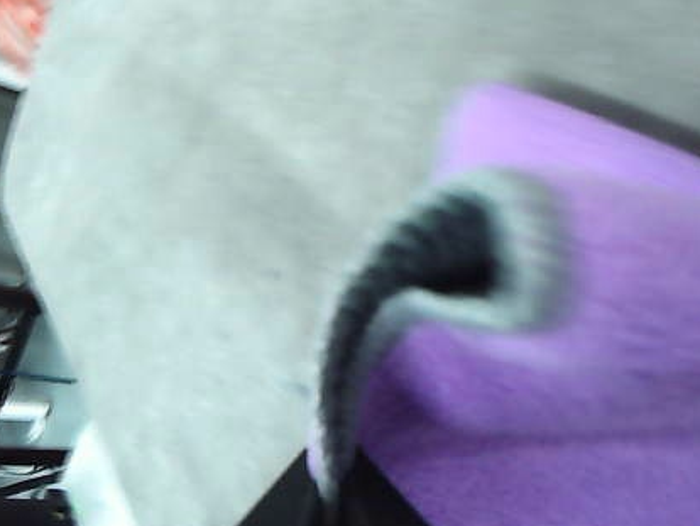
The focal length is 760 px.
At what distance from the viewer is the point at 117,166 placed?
1.563 feet

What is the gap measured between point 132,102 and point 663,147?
0.373 metres

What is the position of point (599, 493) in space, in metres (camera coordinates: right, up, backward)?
(0.053, -0.049, -0.164)

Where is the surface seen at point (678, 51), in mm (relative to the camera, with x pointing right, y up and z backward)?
(81, 52, -193)

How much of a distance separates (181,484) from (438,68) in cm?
21.3

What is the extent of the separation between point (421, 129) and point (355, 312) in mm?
159

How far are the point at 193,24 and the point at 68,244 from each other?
186 millimetres

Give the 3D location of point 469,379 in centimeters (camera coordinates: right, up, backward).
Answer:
(2.5, -2.5, -16.3)

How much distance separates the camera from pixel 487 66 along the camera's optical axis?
0.797 ft

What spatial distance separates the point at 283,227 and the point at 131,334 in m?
0.145

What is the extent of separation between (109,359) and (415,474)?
1.001 ft

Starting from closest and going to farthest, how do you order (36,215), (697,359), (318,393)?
(318,393)
(697,359)
(36,215)

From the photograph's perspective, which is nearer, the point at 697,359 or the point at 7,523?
the point at 697,359

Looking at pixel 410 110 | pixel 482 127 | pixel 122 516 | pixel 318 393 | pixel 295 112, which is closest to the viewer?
pixel 318 393

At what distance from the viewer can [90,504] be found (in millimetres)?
417

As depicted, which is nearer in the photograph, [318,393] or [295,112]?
[318,393]

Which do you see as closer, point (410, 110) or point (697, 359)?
point (697, 359)

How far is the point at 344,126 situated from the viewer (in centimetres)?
29.8

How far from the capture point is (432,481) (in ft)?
0.559

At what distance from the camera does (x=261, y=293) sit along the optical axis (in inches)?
12.65

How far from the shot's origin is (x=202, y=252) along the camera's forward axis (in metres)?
0.369

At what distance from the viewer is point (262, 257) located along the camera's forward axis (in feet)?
1.067

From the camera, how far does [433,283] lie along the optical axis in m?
0.136
